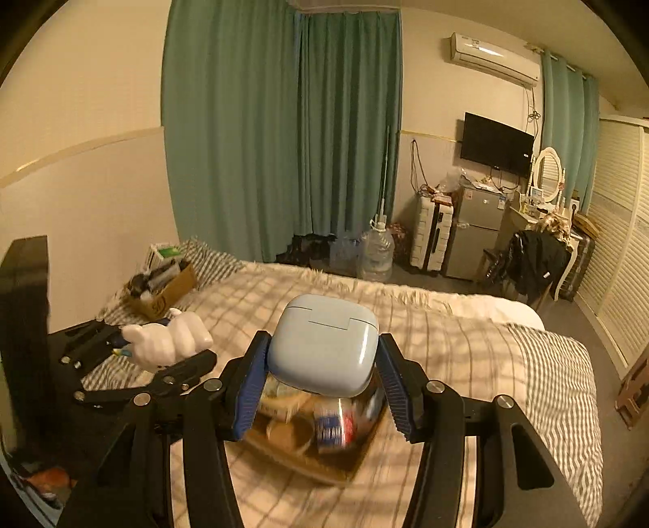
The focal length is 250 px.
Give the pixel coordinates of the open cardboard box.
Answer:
[307, 455]

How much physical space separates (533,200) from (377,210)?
1.56m

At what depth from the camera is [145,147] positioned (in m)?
0.65

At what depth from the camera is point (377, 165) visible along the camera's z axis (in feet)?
6.99

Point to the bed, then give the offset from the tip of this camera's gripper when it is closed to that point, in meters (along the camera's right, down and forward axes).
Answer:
(467, 350), offset (0.288, 0.120, 0.299)

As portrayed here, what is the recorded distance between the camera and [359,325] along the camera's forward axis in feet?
0.37

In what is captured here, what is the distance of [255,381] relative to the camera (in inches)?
3.43

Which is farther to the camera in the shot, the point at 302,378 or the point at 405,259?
the point at 405,259

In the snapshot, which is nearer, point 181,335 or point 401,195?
point 181,335

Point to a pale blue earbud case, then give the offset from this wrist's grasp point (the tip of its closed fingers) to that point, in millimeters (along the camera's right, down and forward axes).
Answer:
(322, 346), offset (-2, -4, -23)

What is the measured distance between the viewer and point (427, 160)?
1.94 m

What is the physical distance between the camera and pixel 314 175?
231.6 centimetres

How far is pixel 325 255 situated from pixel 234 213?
100.3cm

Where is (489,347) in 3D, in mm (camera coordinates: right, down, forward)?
(338, 154, 416)

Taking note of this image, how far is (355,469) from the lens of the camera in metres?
0.24

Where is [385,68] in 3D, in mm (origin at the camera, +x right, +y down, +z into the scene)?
(543, -1821, 1632)

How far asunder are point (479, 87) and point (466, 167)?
2.647 ft

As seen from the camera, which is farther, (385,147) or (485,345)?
(385,147)

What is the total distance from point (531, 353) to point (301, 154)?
7.581 feet

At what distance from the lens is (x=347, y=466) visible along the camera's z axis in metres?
0.31
